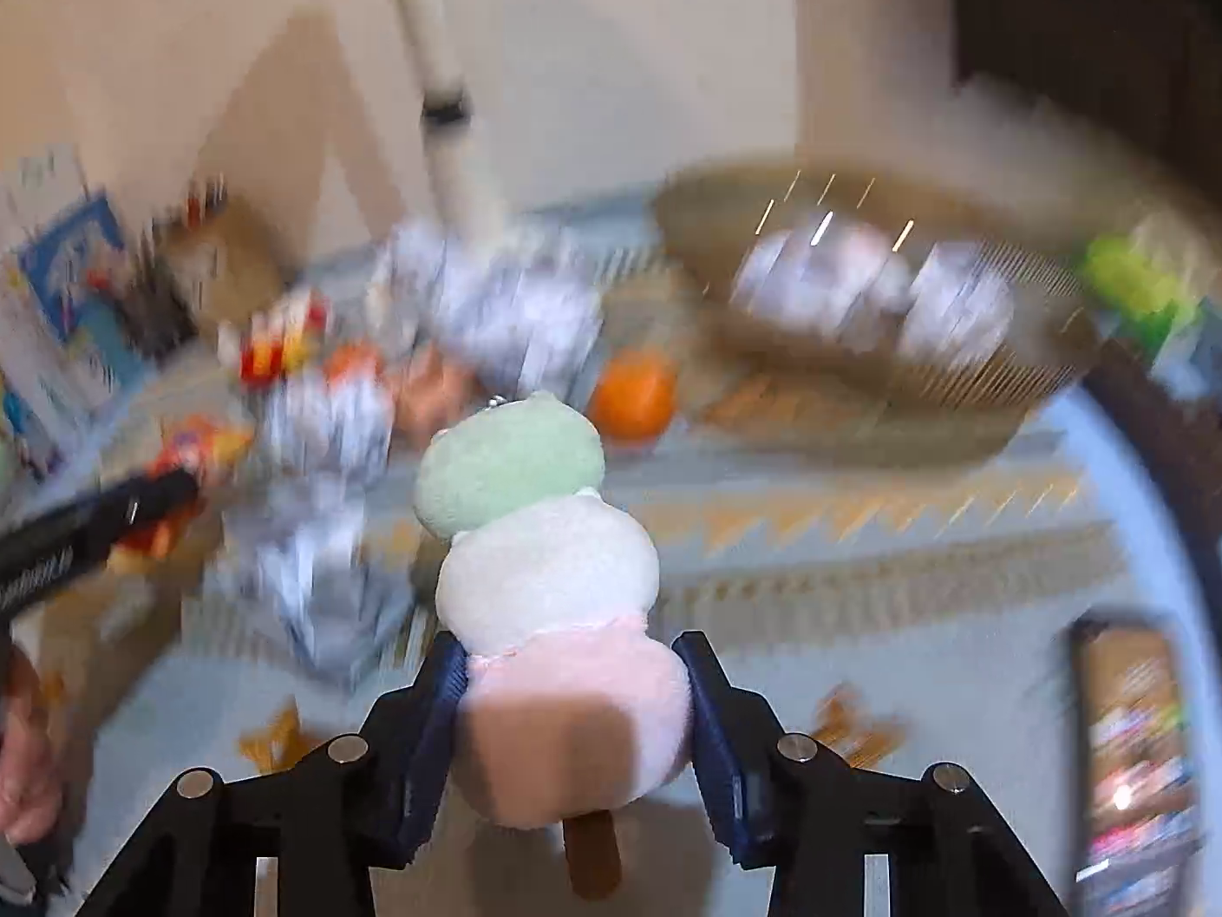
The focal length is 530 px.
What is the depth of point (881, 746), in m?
0.14
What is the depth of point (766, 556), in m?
0.19
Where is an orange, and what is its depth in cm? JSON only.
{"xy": [633, 400], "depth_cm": 23.1}
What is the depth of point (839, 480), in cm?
20.7
